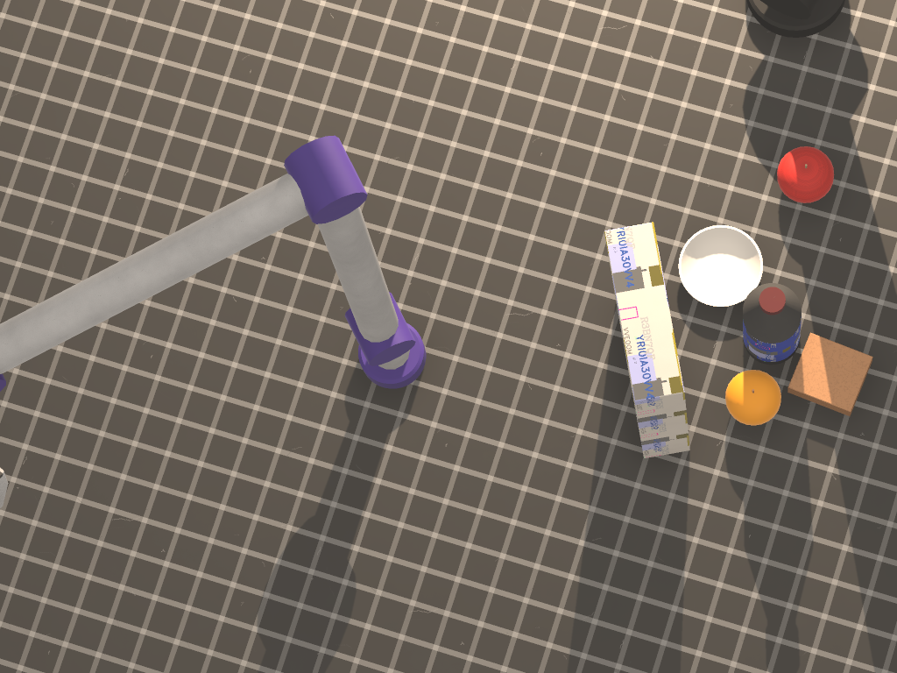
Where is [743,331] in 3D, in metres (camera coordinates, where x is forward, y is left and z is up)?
(3.870, -0.347, 0.006)

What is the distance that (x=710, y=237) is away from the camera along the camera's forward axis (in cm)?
394.2

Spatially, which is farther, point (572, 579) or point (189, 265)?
point (572, 579)

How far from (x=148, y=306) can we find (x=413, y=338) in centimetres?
38.2

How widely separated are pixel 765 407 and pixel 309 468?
0.549 meters

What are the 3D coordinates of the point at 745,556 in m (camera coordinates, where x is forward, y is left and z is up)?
(3.861, -0.349, -0.258)

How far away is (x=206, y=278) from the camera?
399.9 centimetres

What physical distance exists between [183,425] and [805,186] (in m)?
0.798

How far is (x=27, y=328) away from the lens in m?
3.337

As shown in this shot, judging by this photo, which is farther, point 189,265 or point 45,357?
point 45,357

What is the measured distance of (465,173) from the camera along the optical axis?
157.50 inches

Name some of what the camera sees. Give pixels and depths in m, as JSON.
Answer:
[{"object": "bowl", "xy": [720, 265], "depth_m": 3.941}, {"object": "bottle", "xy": [772, 323], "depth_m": 3.767}]

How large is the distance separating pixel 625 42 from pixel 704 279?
0.317 meters

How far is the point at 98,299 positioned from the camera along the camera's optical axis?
10.844 ft

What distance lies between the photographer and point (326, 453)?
393.5 centimetres

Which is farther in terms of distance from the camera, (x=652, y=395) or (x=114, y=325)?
(x=114, y=325)

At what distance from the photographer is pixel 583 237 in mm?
3969

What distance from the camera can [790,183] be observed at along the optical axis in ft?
12.813
